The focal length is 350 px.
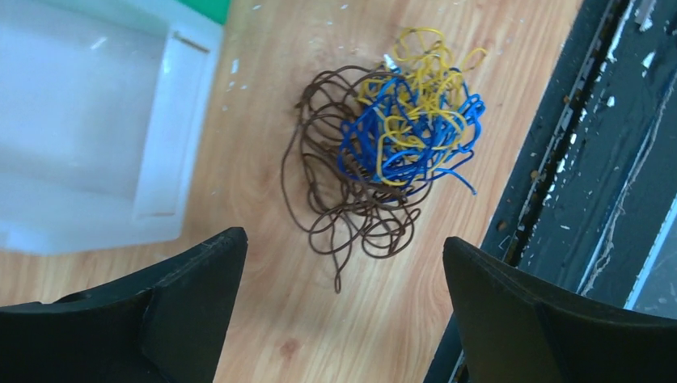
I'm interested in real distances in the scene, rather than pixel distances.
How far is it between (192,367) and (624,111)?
1.119 feet

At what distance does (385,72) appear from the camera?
0.225 metres

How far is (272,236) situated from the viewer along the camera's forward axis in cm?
24.0

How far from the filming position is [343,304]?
257mm

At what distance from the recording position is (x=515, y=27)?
0.246 m

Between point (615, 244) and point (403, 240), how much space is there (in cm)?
19.0

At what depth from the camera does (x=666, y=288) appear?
1.001 ft

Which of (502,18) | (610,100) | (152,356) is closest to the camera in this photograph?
(152,356)

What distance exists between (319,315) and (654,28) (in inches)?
13.36

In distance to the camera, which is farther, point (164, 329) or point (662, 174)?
point (662, 174)

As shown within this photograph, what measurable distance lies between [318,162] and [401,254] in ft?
0.304

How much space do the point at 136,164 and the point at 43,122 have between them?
53 millimetres

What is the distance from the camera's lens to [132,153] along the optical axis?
0.702ft

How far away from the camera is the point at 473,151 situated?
10.05 inches

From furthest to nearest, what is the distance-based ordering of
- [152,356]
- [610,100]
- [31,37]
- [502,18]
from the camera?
[610,100], [502,18], [31,37], [152,356]

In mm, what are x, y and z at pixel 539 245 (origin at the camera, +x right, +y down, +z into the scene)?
(164, 44, 280)

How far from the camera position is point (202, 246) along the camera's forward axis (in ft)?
0.395

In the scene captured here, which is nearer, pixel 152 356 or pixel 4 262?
pixel 152 356

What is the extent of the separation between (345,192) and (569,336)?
0.185 m

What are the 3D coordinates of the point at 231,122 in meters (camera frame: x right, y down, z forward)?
(-0.068, -0.044, 0.224)

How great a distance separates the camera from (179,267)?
9.8cm

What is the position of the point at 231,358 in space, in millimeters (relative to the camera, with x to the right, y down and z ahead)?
(-76, 120, 248)

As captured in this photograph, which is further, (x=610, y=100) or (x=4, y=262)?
(x=610, y=100)
